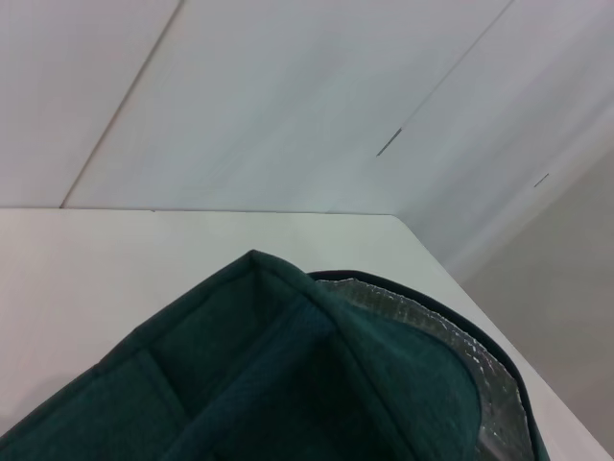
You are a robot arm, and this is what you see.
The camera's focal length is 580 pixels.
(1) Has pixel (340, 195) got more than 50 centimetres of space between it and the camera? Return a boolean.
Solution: True
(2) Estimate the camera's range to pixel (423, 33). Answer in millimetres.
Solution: That's 566 millimetres.
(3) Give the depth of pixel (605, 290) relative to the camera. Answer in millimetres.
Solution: Somewhere near 1557 millimetres.
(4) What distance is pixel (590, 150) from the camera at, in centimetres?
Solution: 138.0 centimetres from the camera.
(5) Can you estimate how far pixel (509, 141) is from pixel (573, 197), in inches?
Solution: It comes to 28.1 inches.
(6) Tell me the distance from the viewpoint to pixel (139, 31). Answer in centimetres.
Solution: It's about 37.2 centimetres away.
